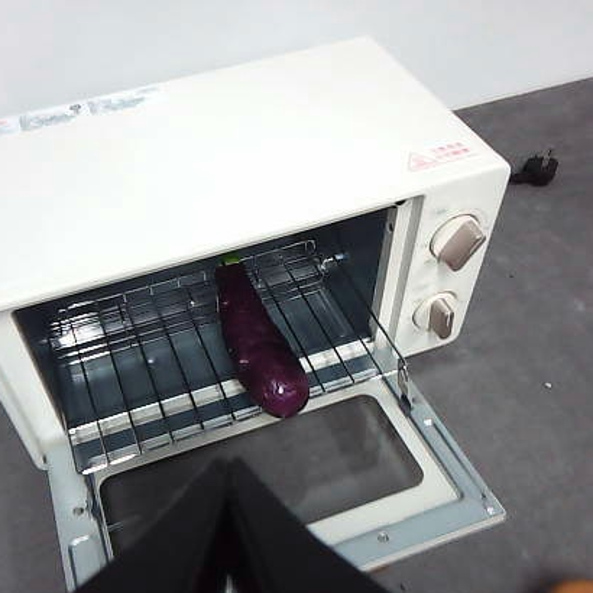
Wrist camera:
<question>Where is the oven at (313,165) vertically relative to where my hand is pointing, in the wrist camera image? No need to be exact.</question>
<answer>32 millimetres up.</answer>
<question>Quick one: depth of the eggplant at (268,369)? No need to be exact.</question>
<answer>440 millimetres.</answer>
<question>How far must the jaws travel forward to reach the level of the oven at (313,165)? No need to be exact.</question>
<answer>347 millimetres.</answer>
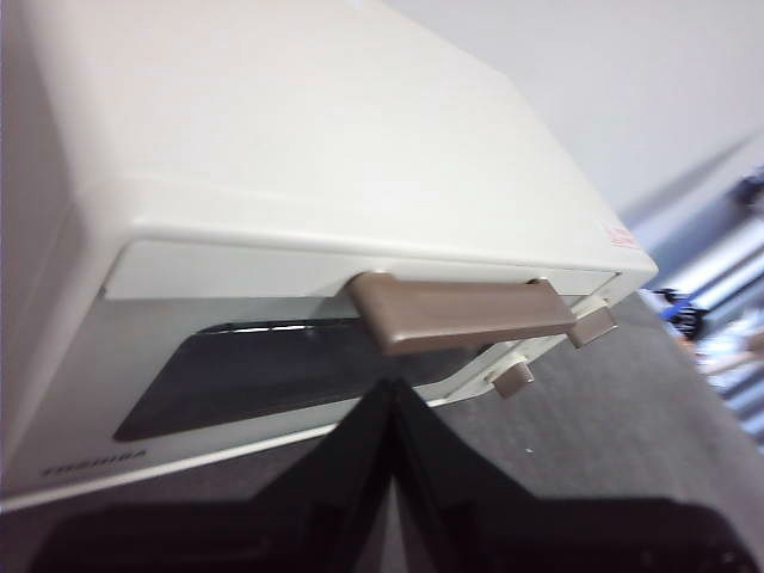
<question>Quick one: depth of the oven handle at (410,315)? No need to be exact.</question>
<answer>178 millimetres.</answer>
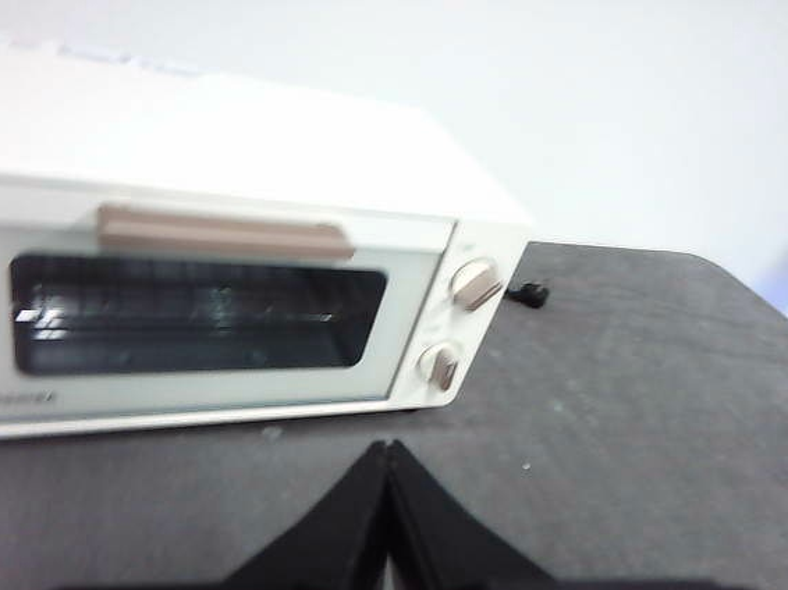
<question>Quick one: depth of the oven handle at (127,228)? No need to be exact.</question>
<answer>311 millimetres.</answer>
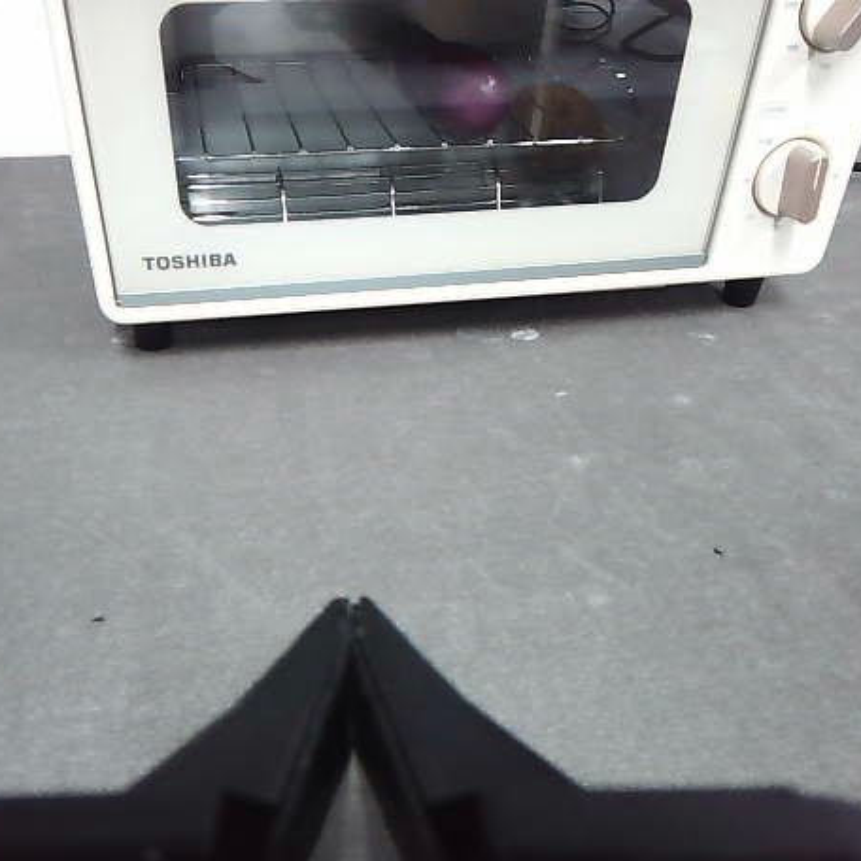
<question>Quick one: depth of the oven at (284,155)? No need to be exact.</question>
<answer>372 millimetres.</answer>
